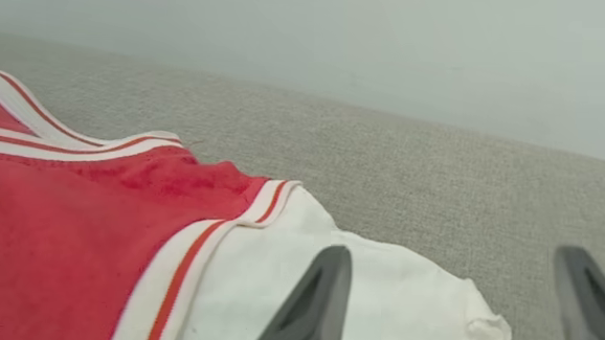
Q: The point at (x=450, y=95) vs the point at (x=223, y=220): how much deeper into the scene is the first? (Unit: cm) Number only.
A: 30
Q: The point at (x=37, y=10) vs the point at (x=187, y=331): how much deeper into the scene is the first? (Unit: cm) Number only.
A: 49
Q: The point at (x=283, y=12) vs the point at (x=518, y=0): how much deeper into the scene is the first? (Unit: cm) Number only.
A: 10
